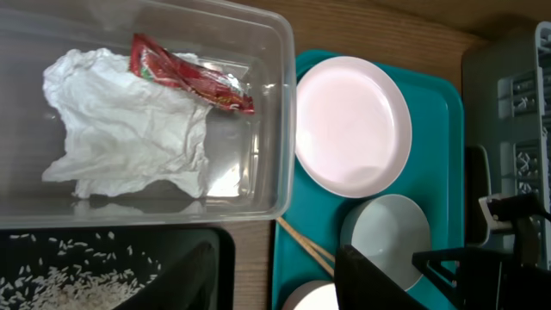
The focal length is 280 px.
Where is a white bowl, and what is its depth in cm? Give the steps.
Position in the image: (353, 112)
Edge pixels: (352, 196), (355, 58)
Apparent span = √((355 - 352)² + (196 - 58)²) = 138 px
Actual span ≈ 18.5 cm
Depth = focal length × actual span / apparent span = 280 × 18.5 / 138 = 37.5 cm
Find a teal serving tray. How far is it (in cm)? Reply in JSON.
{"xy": [429, 182], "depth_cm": 42.6}
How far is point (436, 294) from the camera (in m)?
0.412
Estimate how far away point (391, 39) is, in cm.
42.9
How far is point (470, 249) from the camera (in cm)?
29.0
